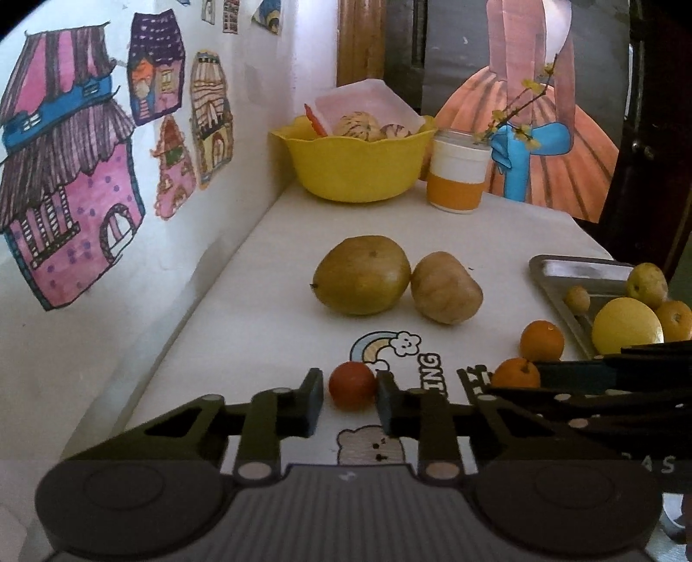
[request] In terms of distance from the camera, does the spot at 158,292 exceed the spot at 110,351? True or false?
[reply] True.
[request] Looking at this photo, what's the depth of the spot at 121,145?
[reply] 4.2 inches.
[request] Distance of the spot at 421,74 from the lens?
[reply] 22.8 inches.
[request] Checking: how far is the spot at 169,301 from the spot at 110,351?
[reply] 2.1 inches.
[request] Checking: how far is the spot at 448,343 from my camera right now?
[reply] 8.1 inches.
